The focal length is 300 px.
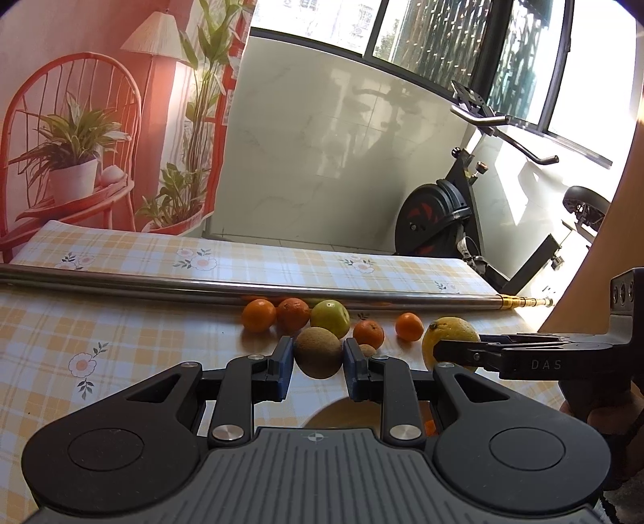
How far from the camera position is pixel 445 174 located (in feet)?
5.216

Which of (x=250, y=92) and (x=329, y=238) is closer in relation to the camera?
(x=250, y=92)

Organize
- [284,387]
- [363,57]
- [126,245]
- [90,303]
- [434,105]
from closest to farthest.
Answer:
1. [284,387]
2. [90,303]
3. [126,245]
4. [363,57]
5. [434,105]

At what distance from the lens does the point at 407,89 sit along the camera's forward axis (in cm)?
127.8

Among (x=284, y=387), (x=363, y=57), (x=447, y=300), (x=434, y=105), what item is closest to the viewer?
(x=284, y=387)

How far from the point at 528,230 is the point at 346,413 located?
1.271 meters

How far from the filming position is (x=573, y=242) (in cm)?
67.8

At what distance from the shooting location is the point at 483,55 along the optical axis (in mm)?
1264

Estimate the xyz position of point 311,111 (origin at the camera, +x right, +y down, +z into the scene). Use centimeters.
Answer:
(-2.4, -74.2, 124.6)

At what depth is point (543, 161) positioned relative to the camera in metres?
0.918

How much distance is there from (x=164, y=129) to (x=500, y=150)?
1456 millimetres

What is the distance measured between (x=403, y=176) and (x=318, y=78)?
27.64 inches

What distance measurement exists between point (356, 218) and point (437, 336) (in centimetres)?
145.2

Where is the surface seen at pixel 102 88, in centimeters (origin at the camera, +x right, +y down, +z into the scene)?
(-46.9, -40.4, 43.8)

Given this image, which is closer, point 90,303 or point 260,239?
point 90,303

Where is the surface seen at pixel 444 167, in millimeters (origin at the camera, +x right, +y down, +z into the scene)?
(743, -613, 1564)

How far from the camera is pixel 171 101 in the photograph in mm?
689

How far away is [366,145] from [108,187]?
119.6cm

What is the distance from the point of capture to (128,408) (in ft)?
0.201

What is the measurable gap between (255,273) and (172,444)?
1.247 ft

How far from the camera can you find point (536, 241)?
1.032 meters

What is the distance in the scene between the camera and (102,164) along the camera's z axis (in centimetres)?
55.0

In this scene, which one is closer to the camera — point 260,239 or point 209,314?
point 209,314
